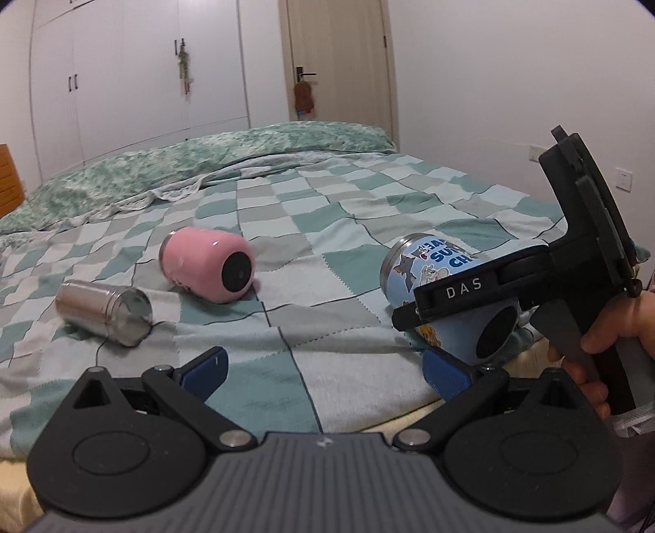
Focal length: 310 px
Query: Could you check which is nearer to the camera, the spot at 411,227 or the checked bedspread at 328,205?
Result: The spot at 411,227.
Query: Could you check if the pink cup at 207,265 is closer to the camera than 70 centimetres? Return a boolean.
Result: True
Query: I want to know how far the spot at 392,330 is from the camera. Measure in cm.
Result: 26.0 centimetres.
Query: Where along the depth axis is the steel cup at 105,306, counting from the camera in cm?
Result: 25.1 centimetres.
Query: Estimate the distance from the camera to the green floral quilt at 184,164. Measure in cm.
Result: 94.0 centimetres.
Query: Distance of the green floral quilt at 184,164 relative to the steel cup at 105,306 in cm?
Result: 84.7 centimetres.
